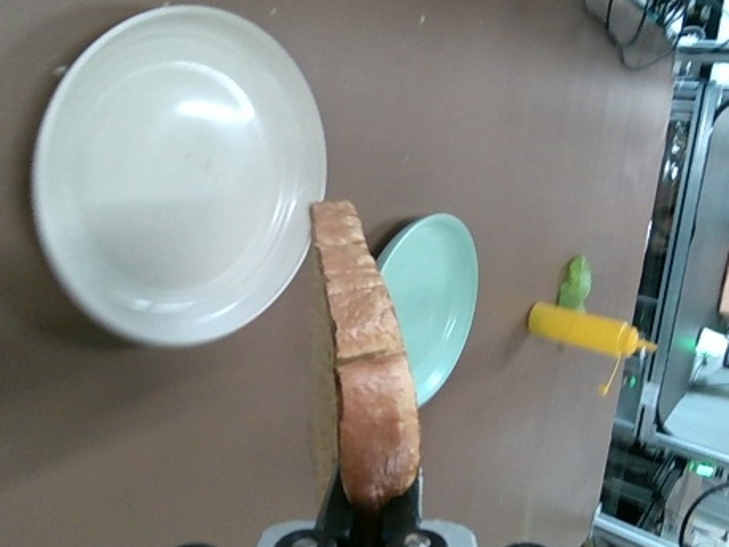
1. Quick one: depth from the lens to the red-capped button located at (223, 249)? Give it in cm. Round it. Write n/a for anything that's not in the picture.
n/a
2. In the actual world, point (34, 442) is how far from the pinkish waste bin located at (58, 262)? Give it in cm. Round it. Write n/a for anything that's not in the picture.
n/a
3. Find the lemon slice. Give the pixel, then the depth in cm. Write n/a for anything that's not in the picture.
n/a
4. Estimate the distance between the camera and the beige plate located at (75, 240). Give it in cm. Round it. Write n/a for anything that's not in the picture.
33 cm.
